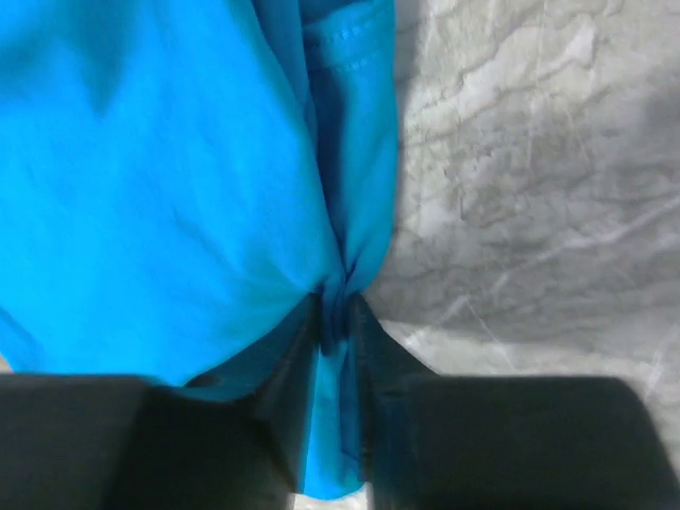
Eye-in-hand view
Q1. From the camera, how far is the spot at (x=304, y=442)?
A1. The distance between the lens and the spot at (x=304, y=442) is 105 millimeters.

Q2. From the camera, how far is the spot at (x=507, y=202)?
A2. The distance between the lens and the spot at (x=507, y=202) is 114 millimeters.

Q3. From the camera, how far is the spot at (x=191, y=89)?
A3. The distance between the lens and the spot at (x=191, y=89) is 118 millimeters.

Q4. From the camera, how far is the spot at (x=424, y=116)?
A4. The distance between the lens and the spot at (x=424, y=116) is 111 millimeters.

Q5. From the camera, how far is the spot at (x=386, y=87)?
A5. The distance between the lens and the spot at (x=386, y=87) is 107 millimeters.

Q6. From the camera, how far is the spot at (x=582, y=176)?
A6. The distance between the lens and the spot at (x=582, y=176) is 104 millimeters.

